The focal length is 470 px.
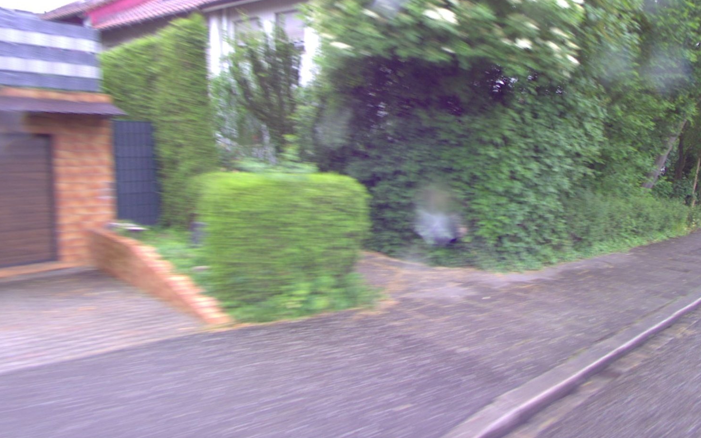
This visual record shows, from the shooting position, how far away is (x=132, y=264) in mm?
6265

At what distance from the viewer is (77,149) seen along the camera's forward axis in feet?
25.3

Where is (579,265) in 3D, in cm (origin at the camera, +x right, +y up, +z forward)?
(384, -75, 776)

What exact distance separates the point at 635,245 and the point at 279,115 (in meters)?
8.29

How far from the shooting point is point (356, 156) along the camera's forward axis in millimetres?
8304

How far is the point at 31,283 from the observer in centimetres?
662

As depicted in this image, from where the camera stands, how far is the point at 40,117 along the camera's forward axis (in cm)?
734

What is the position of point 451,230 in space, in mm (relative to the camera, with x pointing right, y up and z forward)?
(1648, -185, 7592)

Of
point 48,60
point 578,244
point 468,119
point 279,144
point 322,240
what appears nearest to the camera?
point 322,240

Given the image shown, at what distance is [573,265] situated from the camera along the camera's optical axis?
7.73 m

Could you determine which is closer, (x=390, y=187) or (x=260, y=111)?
(x=390, y=187)

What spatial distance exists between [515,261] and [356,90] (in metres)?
3.73

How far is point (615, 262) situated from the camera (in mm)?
8197

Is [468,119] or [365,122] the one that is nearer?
[468,119]

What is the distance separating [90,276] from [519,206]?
6.20 metres

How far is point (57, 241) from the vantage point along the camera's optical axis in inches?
311

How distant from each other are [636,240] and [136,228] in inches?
403

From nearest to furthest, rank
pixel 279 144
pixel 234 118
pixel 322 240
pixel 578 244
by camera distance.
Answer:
pixel 322 240
pixel 578 244
pixel 279 144
pixel 234 118

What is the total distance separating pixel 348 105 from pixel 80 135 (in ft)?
14.2

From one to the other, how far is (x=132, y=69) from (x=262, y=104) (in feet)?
8.70

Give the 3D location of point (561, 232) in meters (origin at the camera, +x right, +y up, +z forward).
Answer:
(3.91, -0.24, 8.58)

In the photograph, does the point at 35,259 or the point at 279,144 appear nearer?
the point at 35,259

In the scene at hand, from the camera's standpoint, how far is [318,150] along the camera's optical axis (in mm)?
9063
